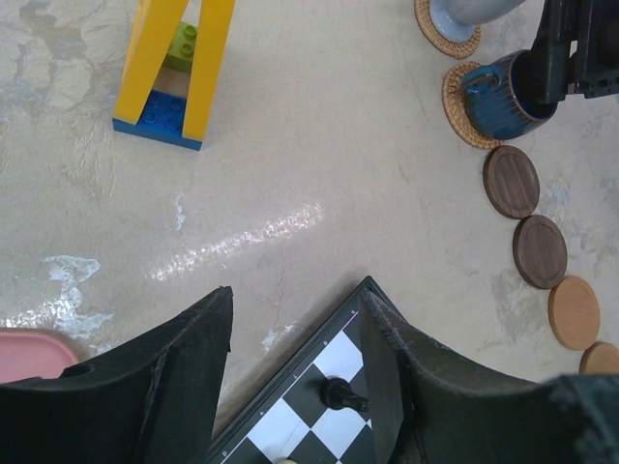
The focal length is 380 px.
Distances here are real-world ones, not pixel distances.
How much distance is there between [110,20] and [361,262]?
28.8cm

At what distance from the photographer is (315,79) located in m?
0.36

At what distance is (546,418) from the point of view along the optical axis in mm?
37

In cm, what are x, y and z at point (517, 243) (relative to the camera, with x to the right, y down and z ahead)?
(23.5, 0.9, 43.5)

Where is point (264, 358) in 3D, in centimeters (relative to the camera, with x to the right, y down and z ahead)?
(-4.1, 10.0, 30.5)

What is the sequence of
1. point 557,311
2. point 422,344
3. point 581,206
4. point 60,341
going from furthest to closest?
point 581,206 > point 557,311 > point 60,341 > point 422,344

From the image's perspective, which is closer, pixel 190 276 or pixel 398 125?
pixel 190 276

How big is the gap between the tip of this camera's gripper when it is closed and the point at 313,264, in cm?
18.6

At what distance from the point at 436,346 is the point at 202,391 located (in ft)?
0.22

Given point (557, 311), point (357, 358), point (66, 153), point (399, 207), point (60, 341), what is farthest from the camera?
point (557, 311)

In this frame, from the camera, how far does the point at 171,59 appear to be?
0.964ft

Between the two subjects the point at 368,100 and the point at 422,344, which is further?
the point at 368,100

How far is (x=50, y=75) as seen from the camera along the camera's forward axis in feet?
0.89

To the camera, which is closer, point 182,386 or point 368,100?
point 182,386

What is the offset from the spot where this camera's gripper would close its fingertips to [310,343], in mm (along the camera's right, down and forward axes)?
(4, 62, 152)

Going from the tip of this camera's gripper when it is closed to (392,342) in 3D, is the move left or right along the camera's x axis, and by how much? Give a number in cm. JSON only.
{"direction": "right", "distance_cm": 2.7}

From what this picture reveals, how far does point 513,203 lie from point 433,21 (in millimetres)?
229

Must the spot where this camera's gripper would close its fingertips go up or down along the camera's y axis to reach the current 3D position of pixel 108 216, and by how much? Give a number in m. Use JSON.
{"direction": "up", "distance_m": 0.038}

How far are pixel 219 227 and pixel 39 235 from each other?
122 mm

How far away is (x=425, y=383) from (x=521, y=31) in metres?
0.59

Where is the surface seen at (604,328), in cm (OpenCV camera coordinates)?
(37.9, 12.2, 48.8)

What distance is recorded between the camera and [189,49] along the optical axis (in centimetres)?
29.4

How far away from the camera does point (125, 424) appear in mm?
63

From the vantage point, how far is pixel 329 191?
35.0 cm

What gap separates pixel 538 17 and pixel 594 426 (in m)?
0.66

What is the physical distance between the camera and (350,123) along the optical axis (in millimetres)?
371

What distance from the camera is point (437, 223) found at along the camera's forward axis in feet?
1.31
